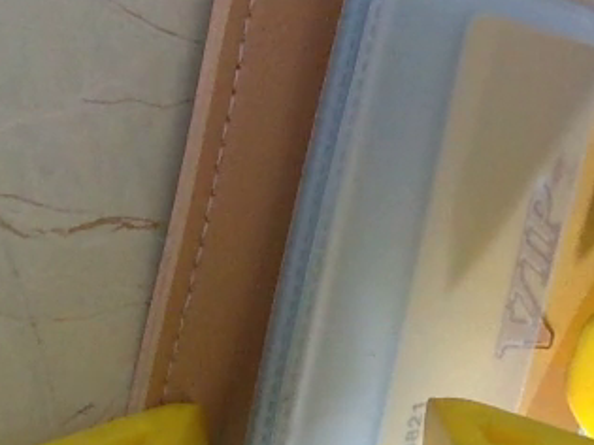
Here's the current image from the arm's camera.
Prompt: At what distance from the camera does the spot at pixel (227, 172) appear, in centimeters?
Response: Somewhere near 8.5 cm.

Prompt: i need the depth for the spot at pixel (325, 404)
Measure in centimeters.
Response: Somewhere near 9.5 cm.

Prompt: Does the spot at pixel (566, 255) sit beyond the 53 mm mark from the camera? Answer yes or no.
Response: yes

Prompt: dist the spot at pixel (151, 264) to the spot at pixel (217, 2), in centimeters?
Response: Close to 3.1 cm.

